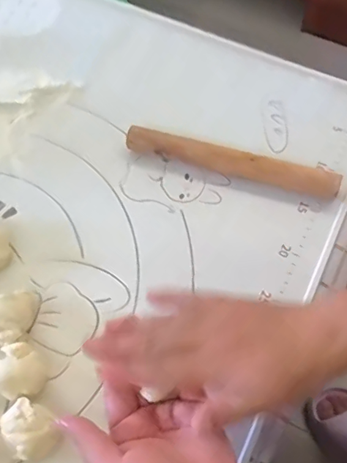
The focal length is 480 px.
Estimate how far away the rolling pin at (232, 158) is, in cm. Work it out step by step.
Opposite edges: (126, 136), (340, 187)
Real span ≈ 21.5 cm
Apparent span = √((340 - 126)² + (187 - 136)²) = 220 px
Depth = focal length × real span / apparent span = 480 × 21.5 / 220 = 46.9 cm
